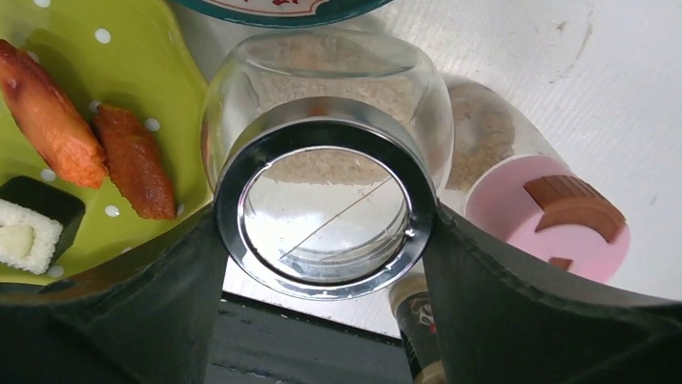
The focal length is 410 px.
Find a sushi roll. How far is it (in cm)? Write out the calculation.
Location: (28, 217)
Edge pixels: (10, 265), (41, 182)
Span in the image = √((41 - 10)² + (265 - 182)²) = 89 px
Actual span ≈ 4.6 cm
Distance = focal length · actual span / span in the image = 410 · 4.6 / 89 = 21.2 cm
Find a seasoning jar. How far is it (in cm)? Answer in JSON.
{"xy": [516, 192], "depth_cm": 14.6}
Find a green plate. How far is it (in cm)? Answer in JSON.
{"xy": [134, 73], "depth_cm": 20.2}
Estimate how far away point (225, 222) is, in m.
0.124
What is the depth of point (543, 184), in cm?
14.2
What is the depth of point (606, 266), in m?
0.144
